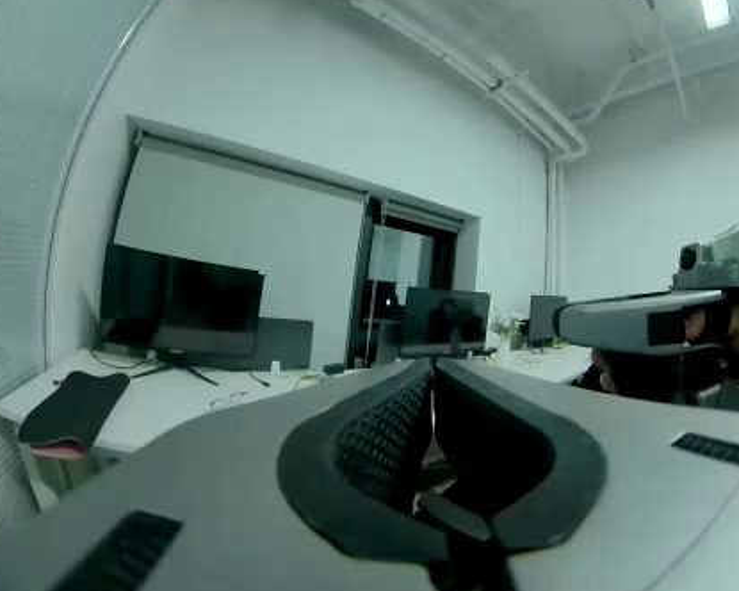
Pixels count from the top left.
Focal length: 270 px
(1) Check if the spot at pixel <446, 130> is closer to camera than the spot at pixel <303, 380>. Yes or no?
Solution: no
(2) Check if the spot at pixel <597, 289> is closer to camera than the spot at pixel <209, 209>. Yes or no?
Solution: no
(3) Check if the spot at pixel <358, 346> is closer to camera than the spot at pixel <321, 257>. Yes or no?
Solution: no
